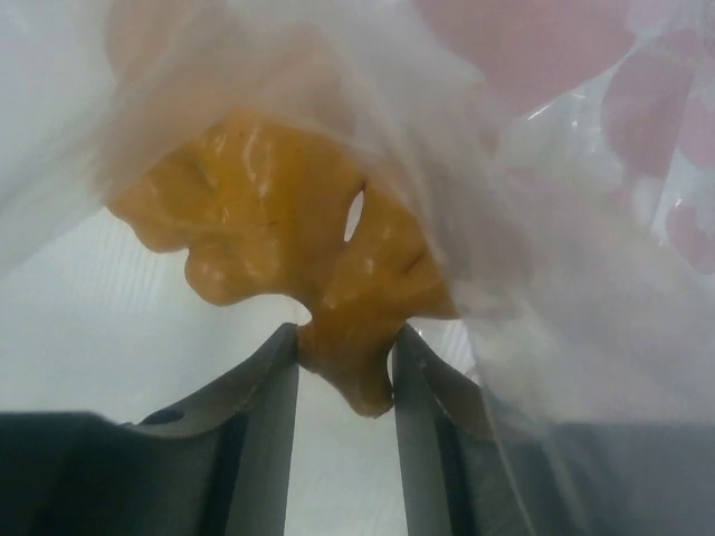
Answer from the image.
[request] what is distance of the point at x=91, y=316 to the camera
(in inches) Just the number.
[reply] 9.1
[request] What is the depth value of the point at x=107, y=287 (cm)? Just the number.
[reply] 22.8
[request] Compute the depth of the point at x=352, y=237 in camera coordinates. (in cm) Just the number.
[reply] 12.4
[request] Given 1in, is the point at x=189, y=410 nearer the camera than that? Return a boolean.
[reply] false
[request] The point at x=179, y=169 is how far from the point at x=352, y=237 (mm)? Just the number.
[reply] 51
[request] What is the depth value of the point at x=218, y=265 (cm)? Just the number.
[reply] 12.3
